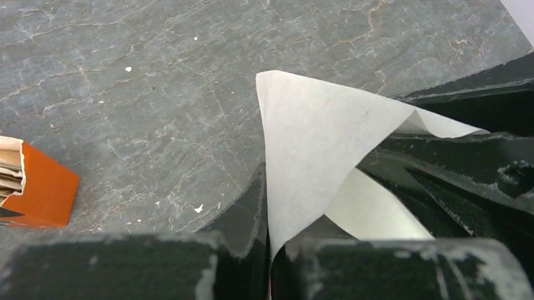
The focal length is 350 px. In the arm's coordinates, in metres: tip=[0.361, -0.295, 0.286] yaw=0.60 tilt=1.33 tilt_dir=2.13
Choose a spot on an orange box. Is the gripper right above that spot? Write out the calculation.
Orange box: pixel (37, 206)
Going straight down, the gripper lands at: (272, 171)
Error right in the image ≈ -0.173 m
Error up in the image ≈ 0.020 m, after correcting for the viewing angle (in raw pixels, the point is below the landing spot)
Image right, in the arm's axes = (cos(yaw), sin(yaw)) = (cos(0.60), sin(0.60)) = (0.825, 0.565)
Image up, in the arm's axes = (-sin(yaw), cos(yaw)) = (-0.565, 0.825)
Move = error right * image right + error up * image up = -0.173 * (0.825, 0.565) + 0.020 * (-0.565, 0.825) = (-0.154, -0.081) m
Target = tip + move = (0.361, -0.295) + (-0.154, -0.081) = (0.207, -0.376) m
Length of the move = sqrt((-0.154)^2 + (-0.081)^2) = 0.174 m
Lined up (within 0.02 m)? 0.174 >= 0.02, so no
